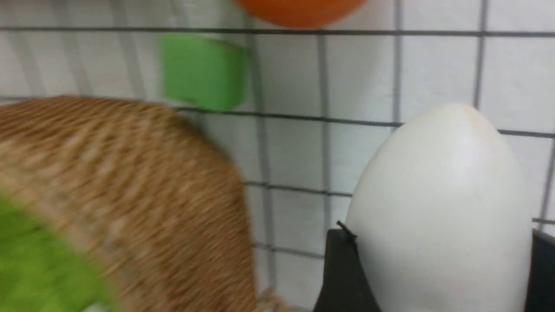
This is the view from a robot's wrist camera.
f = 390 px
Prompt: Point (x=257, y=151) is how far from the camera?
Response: Looks like 9.3 in.

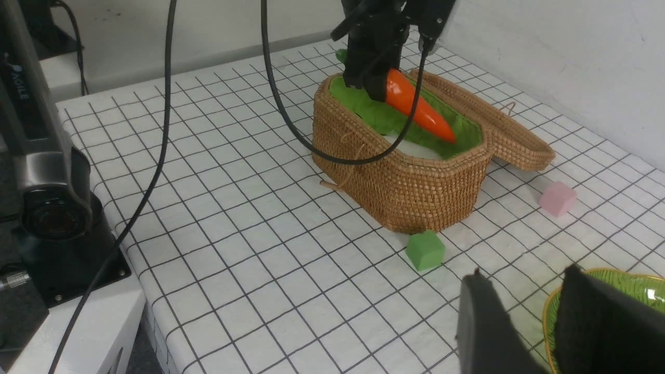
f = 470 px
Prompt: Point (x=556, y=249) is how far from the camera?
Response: Looks like 26.2 in.

